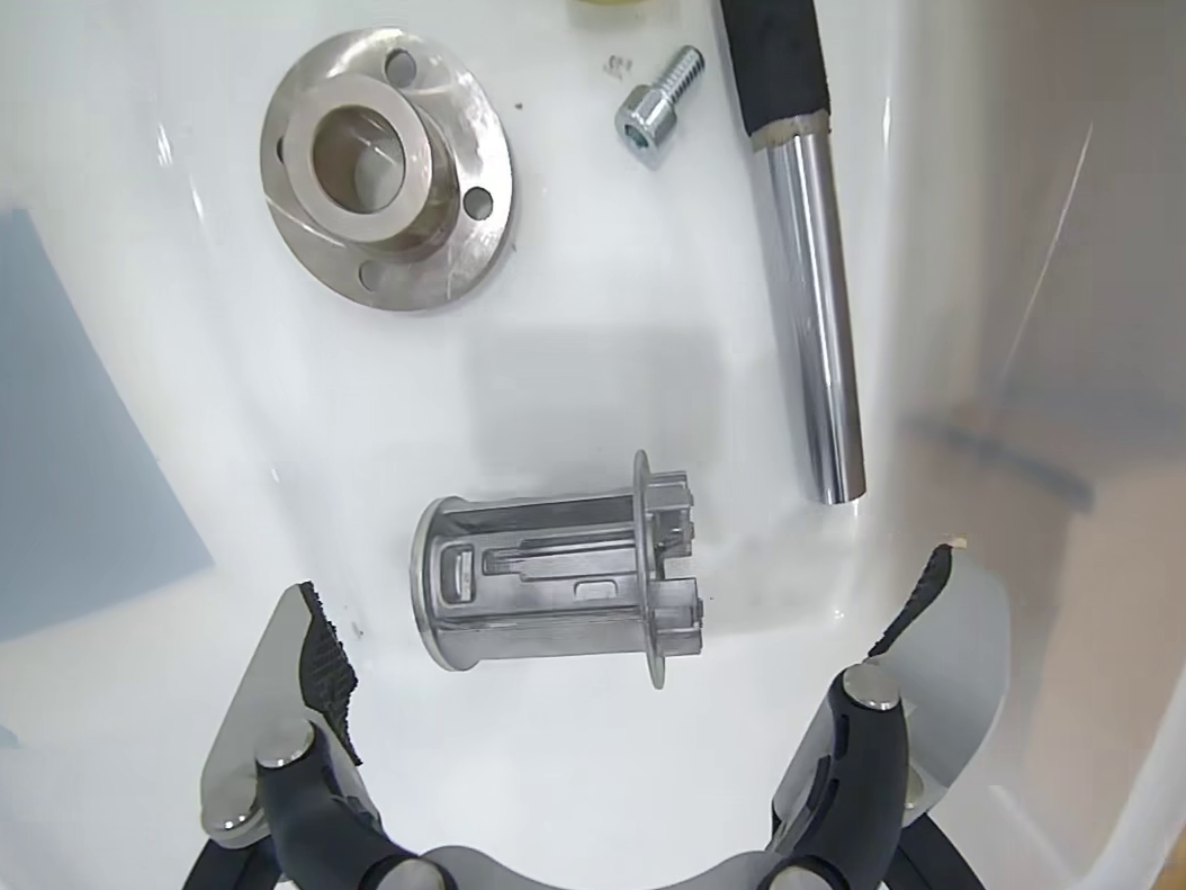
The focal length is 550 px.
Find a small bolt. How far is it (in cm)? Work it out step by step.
Pixel: (655, 108)
Edge pixels: (627, 144), (699, 52)
Size in pixels = √((699 - 627)² + (144 - 52)²) = 117 px
Physical size ≈ 2.7 cm
Distance = focal length · physical size / size in pixels = 550 · 2.7 / 117 = 12.7 cm
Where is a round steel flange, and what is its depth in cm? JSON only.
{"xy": [383, 197], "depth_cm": 13.4}
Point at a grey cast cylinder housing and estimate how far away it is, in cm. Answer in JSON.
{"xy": [556, 593], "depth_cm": 12.0}
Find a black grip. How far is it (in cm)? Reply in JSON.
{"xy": [808, 296], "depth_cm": 14.5}
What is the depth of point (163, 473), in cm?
15.7
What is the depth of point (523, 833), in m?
0.222
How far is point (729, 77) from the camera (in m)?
0.132
